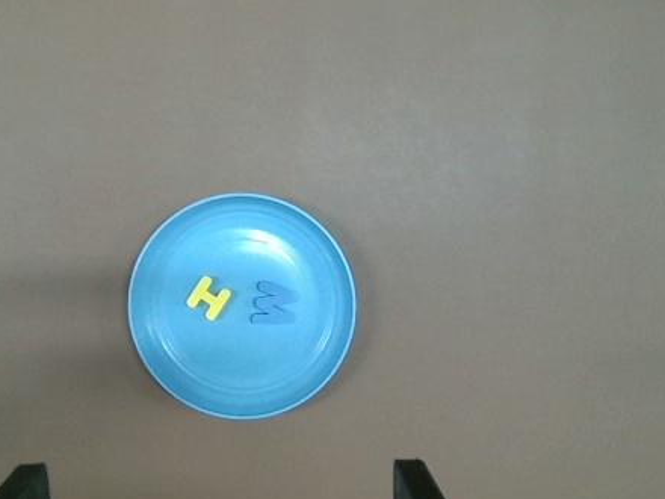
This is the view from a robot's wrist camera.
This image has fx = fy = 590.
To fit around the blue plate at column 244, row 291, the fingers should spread 20 centimetres.
